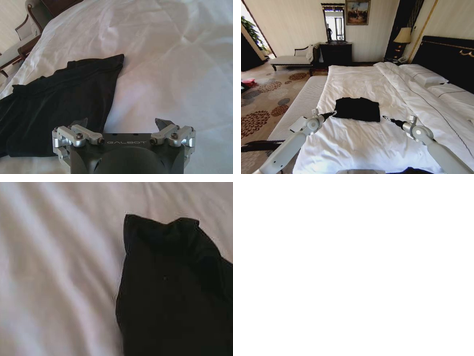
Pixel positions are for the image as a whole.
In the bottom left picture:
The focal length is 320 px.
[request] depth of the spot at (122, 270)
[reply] 14 inches
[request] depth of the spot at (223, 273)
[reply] 16 inches
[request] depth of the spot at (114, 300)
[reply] 12 inches
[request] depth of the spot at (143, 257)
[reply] 14 inches
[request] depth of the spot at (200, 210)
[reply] 23 inches
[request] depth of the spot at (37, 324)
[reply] 10 inches
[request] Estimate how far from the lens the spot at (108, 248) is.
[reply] 14 inches
